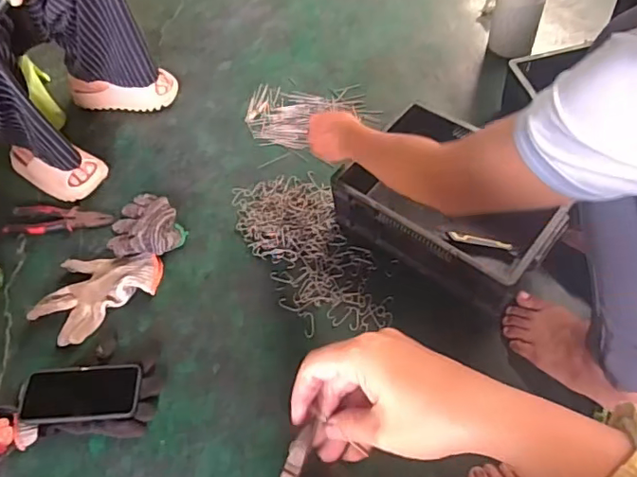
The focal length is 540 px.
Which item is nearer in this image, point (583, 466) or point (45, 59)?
point (583, 466)

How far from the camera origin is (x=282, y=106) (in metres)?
1.181

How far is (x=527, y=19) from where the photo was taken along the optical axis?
43.69 inches

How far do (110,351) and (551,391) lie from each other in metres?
0.681

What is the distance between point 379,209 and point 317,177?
0.238 metres

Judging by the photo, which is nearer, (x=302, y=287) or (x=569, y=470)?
(x=569, y=470)

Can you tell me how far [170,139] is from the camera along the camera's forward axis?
45.37 inches

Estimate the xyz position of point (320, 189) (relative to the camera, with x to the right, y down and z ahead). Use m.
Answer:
(0.005, -0.094, 1.044)

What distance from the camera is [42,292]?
966 mm

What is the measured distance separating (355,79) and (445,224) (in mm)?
448

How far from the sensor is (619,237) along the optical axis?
0.554m

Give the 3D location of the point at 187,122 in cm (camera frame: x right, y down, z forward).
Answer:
(-28.5, -25.2, 117.8)

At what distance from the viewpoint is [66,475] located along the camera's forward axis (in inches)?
30.53

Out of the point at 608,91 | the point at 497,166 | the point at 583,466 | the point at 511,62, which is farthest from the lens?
the point at 511,62

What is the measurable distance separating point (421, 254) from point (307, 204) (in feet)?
0.763

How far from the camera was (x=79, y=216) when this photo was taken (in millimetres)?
1029

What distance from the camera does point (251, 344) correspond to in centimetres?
87.1

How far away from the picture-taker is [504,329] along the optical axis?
2.772 ft

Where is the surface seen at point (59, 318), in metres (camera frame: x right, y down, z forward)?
(-0.443, 0.137, 0.925)

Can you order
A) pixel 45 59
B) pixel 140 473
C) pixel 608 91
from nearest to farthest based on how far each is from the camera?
pixel 608 91 < pixel 140 473 < pixel 45 59

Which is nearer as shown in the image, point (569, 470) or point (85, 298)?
point (569, 470)

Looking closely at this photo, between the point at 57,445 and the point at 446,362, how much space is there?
2.318 feet

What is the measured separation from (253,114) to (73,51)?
0.368m
